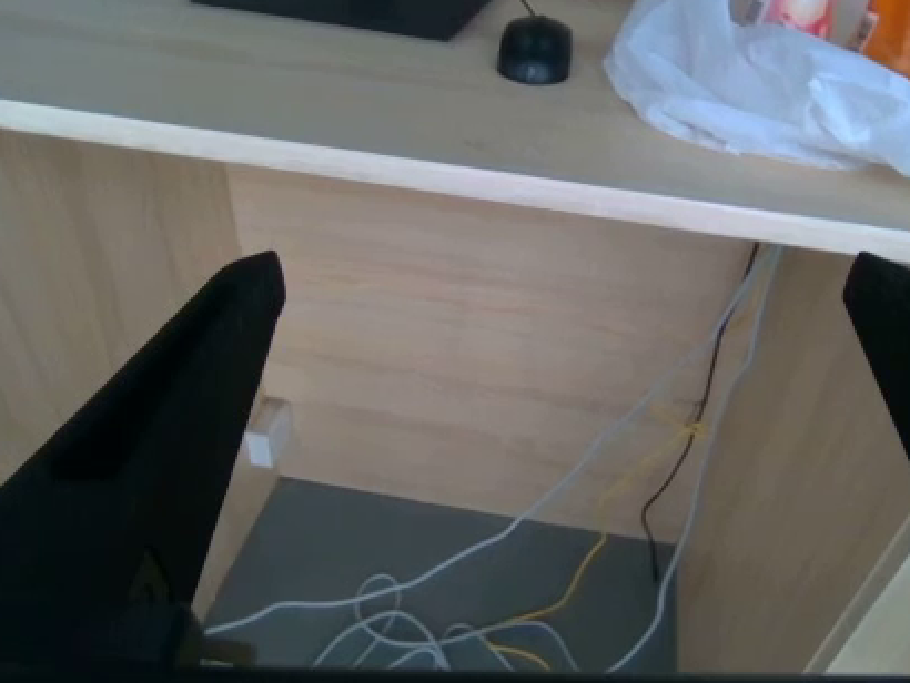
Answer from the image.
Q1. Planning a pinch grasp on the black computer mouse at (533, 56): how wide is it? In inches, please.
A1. 2.0 in

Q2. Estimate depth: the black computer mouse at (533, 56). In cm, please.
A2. 51.0 cm

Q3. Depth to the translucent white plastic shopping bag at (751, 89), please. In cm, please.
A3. 42.7 cm

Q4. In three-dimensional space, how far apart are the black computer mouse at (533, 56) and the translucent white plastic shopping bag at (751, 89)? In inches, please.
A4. 6.2 in

